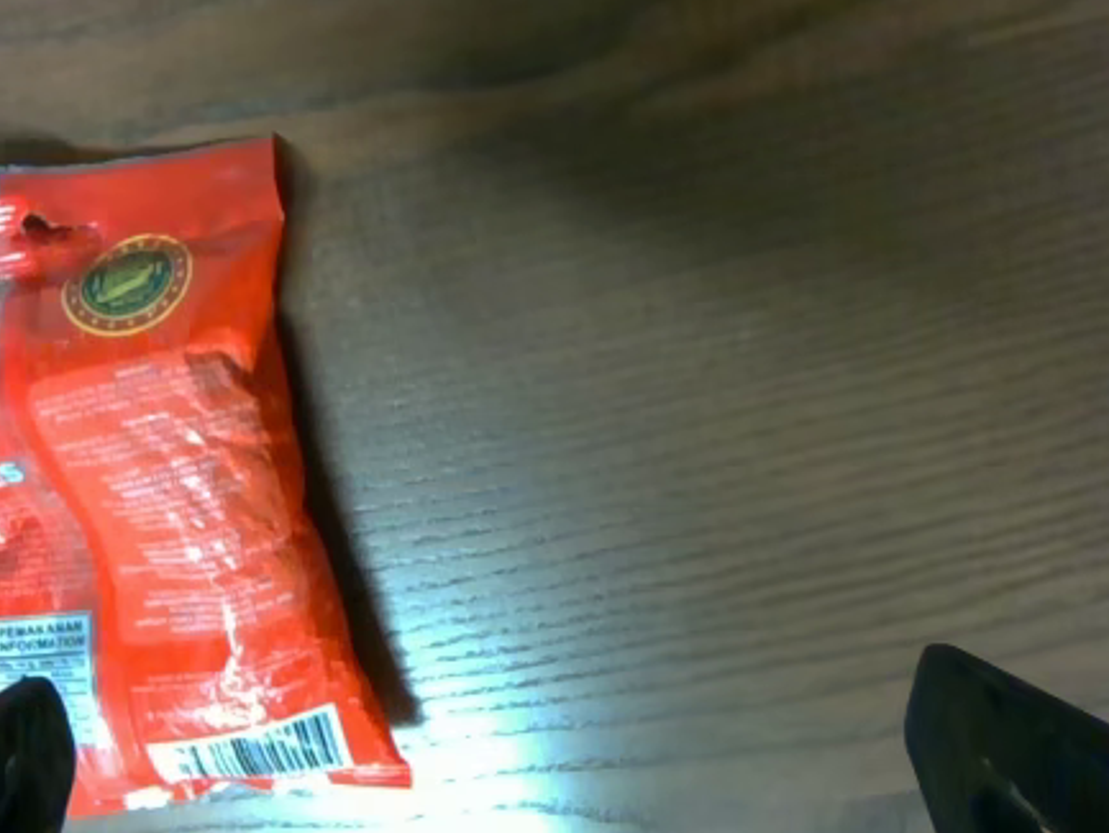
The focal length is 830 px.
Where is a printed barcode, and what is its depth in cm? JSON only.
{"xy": [290, 747], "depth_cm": 19.2}
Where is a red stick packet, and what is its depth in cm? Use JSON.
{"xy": [42, 298], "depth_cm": 18.2}
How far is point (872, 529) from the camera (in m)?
0.21
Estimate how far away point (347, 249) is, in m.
0.20
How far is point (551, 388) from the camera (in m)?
0.21
